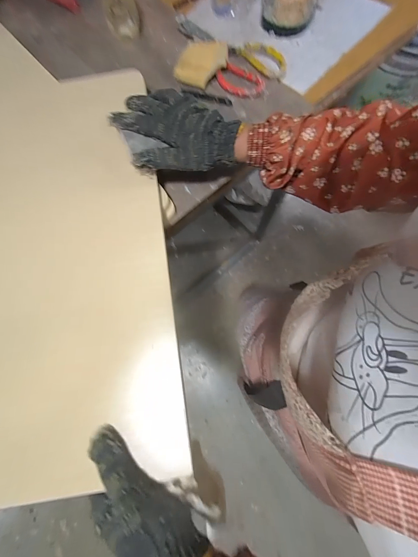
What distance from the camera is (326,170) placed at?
0.30 metres

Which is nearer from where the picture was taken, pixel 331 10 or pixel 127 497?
pixel 127 497

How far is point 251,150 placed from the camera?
306 mm

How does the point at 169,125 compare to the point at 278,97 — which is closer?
the point at 169,125

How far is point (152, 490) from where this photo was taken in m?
0.26

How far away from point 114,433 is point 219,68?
545 mm

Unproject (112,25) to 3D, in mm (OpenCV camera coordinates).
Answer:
(-179, -472, 411)

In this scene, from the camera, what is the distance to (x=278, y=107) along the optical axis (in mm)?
424

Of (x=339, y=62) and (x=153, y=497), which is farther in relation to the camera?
(x=339, y=62)

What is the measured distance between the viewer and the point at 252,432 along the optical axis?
3.672 ft

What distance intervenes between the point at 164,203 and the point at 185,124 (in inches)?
4.08

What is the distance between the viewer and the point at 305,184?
314 millimetres

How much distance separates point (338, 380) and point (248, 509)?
1.11 m

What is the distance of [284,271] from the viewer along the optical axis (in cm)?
120.8

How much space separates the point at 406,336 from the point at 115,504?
0.871 ft

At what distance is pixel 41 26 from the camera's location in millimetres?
451

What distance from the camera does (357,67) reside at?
1.462ft

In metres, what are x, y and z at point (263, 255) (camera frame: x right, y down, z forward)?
(0.250, -0.129, 1.223)

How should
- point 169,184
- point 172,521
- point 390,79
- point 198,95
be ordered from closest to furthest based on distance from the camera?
point 172,521
point 169,184
point 198,95
point 390,79

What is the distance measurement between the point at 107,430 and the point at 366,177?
37.7cm

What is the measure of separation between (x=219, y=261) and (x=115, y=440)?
101.0cm

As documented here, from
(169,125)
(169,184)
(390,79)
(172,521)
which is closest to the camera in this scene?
(172,521)

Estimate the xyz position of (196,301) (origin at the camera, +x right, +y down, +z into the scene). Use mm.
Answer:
(-62, 86, 1201)
